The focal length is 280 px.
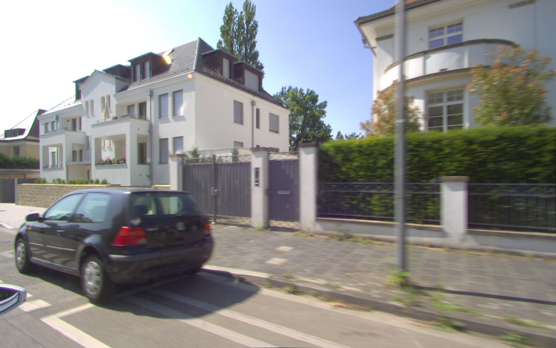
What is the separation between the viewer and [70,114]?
88.5 feet

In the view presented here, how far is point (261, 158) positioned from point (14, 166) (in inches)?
1480

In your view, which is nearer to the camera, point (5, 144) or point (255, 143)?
point (255, 143)

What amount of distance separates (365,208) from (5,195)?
24.8 metres

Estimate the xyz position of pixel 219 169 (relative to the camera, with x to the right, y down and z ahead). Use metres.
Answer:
(-1.90, -0.31, 9.14)

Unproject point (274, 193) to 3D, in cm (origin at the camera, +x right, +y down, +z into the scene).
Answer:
(-12, 40, 804)

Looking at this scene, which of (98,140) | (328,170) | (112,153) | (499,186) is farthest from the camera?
(112,153)

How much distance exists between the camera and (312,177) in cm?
727

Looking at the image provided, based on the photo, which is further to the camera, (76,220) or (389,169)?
(389,169)

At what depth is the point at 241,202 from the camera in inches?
342

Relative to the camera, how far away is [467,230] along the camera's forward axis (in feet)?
18.1

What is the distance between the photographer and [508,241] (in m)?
5.23

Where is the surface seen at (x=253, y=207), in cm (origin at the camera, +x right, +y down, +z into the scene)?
(-73, 78, 824)

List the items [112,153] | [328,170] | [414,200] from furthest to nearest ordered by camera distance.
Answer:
[112,153]
[328,170]
[414,200]

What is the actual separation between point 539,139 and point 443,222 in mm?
2188

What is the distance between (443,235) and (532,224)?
149 centimetres

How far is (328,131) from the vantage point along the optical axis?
50506mm

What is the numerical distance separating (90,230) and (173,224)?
1.07m

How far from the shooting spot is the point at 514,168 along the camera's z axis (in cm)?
534

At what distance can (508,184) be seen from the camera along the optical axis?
542cm

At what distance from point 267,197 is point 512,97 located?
6.66 metres

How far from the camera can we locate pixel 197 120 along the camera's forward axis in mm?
18100

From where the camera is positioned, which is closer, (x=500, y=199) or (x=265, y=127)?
(x=500, y=199)
